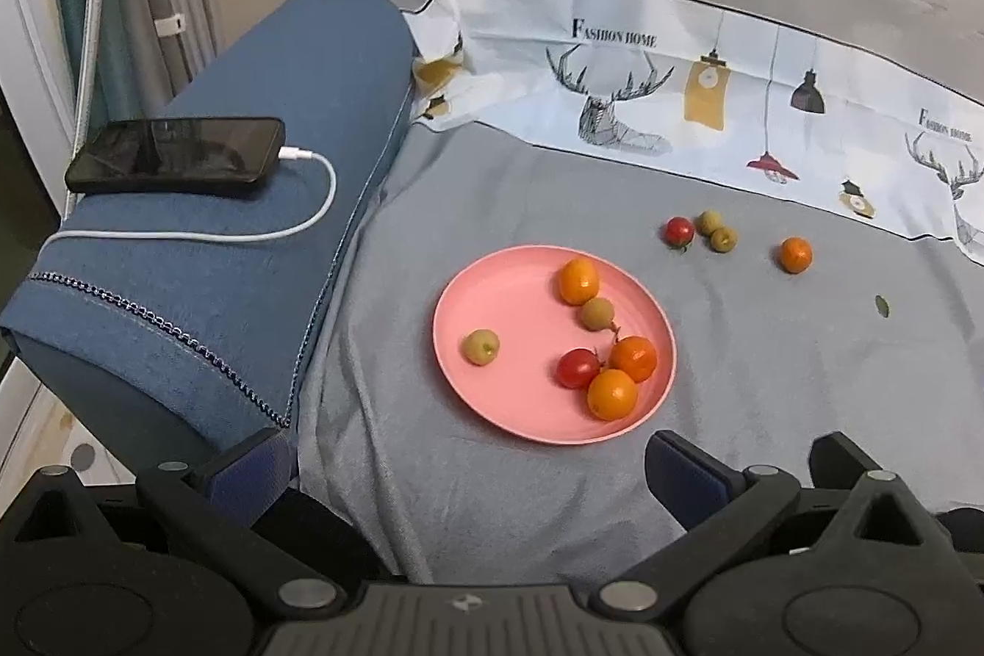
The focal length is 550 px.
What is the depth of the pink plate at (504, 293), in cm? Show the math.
Real size ≈ 19.5 cm
Edge pixels: (434, 345), (674, 345)
Size in the image = 674 - 434 = 240 px
Depth = focal length · real size / size in the image = 550 · 19.5 / 240 = 44.7 cm
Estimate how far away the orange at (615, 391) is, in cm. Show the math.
Real size ≈ 3.8 cm
Edge pixels: (593, 414), (630, 377)
Size in the image = √((630 - 593)² + (414 - 377)²) = 52 px
Depth = focal length · real size / size in the image = 550 · 3.8 / 52 = 40.2 cm
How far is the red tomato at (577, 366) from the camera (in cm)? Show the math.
Real size ≈ 3.5 cm
Edge pixels: (561, 385), (592, 352)
Size in the image = √((592 - 561)² + (385 - 352)²) = 45 px
Depth = focal length · real size / size in the image = 550 · 3.5 / 45 = 42.8 cm
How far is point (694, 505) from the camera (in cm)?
10.6
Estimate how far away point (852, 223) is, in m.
0.580
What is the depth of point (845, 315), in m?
0.481
